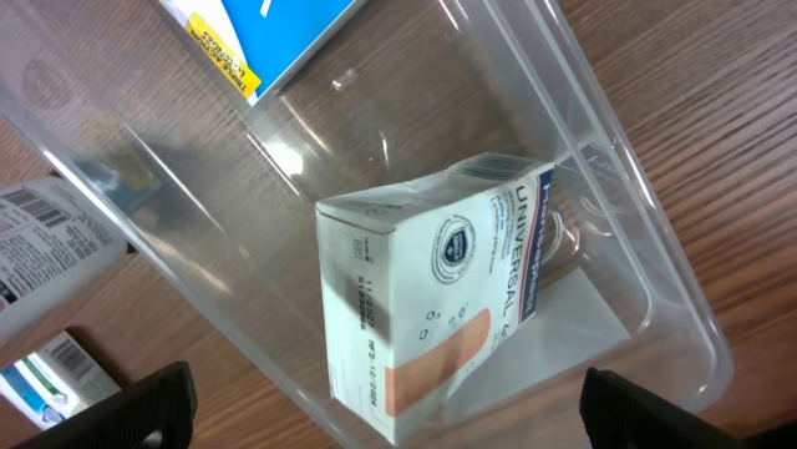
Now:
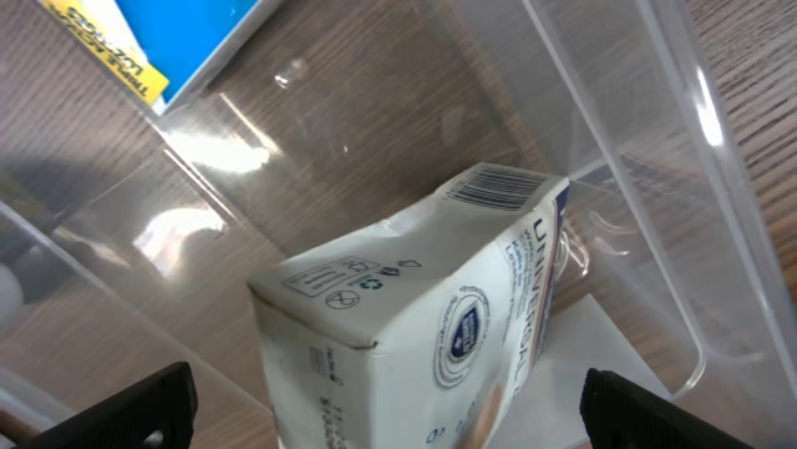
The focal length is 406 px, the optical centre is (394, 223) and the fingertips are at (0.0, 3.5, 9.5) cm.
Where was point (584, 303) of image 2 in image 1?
[574, 274]
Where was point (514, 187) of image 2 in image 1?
[508, 167]
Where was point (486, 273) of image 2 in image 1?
[473, 211]
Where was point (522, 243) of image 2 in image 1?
[505, 199]
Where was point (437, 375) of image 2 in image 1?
[434, 268]
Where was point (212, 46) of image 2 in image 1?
[293, 57]
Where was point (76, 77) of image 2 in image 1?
[188, 80]
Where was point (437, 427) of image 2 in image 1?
[434, 310]
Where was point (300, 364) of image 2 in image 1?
[347, 254]
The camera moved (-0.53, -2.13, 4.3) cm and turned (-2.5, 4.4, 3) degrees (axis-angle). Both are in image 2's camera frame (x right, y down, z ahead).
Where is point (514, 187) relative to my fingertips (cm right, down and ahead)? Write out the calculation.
Match in image 1: (508, 167)
Lens distortion: small
With the camera's turn undone = (508, 167) rotated by (2.5, -4.4, -3) degrees = (472, 145)
Shift in x = 472 - 514 = -42 px
Pixels from centre = 472 - 394 = 78 px
Depth = (focal length · move right - pixels from centre · move ahead) / shift = (406 · (-0.53) - 78 · 4.3) / (-42) = (-215.18 - 335.4) / (-42) = -550.58 / (-42) = 13.1 cm
Right of the camera = (x - centre x) · depth / focal length = (514 - 394) · 13.1 / 406 = 3.9 cm
Down from the camera = (y - centre y) · depth / focal length = (187 - 223) · 13.1 / 406 = -1.2 cm
Offset = (right, down, depth) - fingertips = (3.9, -1.2, 13.1) - (0.0, 3.5, 9.5) = (3.9, -4.7, 3.6) cm
Between the fingers? no
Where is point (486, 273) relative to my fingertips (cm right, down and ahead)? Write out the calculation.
Match in image 1: (473, 211)
Lens distortion: small
With the camera's turn undone = (473, 211) rotated by (2.5, -4.4, -3) degrees = (440, 190)
Shift in y = 190 - 273 = -83 px
Pixels from centre = 190 - 223 = -33 px
Depth = (focal length · move down - pixels from centre · move ahead) / shift = (406 · (-2.13) - (-33) · 4.3) / (-83) = (-864.78 - (-141.9)) / (-83) = -722.88 / (-83) = 8.7 cm
Right of the camera = (x - centre x) · depth / focal length = (486 - 394) · 8.7 / 406 = 2.0 cm
Down from the camera = (y - centre y) · depth / focal length = (273 - 223) · 8.7 / 406 = 1.1 cm
Offset = (right, down, depth) - fingertips = (2.0, 1.1, 8.7) - (0.0, 3.5, 9.5) = (2.0, -2.4, -0.8) cm
Between the fingers? no
